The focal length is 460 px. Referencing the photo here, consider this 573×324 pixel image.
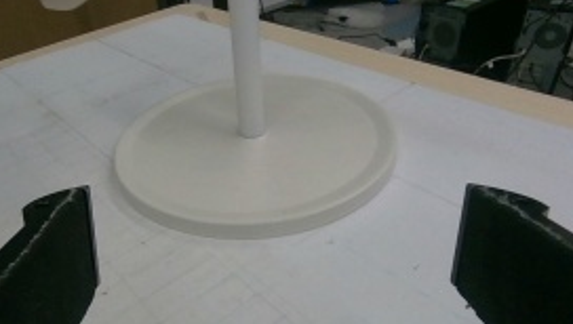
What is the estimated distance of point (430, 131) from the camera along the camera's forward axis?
360 millimetres

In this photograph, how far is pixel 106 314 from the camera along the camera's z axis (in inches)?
8.61

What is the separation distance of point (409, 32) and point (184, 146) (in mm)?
2272

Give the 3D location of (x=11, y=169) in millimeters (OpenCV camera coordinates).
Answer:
(-218, 5, 338)

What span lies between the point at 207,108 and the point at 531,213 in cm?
31.9

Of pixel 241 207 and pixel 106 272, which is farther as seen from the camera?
pixel 241 207

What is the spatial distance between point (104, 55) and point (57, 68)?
0.187 feet

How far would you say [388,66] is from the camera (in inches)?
18.83

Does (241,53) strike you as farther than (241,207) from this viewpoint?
Yes

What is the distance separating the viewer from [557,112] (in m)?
0.384

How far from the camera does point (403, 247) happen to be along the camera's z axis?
0.255 meters

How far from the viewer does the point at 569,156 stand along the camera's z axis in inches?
12.66

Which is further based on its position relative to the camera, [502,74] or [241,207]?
[502,74]

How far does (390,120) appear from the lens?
347 millimetres

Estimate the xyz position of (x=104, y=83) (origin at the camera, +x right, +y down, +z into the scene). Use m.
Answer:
(-0.195, -0.085, 0.473)

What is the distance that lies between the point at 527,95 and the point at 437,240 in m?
0.220

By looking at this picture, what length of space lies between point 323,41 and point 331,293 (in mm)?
382

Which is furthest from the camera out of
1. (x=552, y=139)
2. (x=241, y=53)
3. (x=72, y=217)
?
(x=552, y=139)

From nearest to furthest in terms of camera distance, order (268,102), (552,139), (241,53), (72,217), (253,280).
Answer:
(72,217) < (253,280) < (241,53) < (552,139) < (268,102)

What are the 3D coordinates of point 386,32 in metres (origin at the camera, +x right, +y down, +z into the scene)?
(0.489, -0.645, 2.428)

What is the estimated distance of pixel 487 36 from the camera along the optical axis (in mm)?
1705

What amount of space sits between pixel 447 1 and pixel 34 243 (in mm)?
1798

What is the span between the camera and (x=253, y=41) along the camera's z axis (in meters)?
0.307
